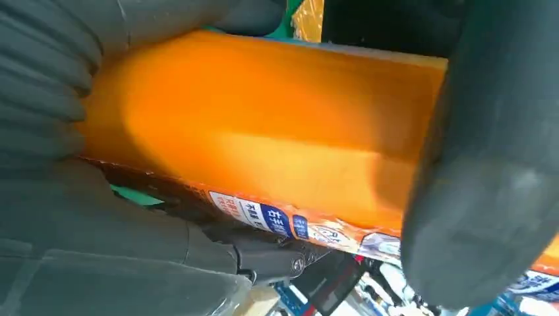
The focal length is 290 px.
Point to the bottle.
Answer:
[264,131]

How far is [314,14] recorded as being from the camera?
0.384 m
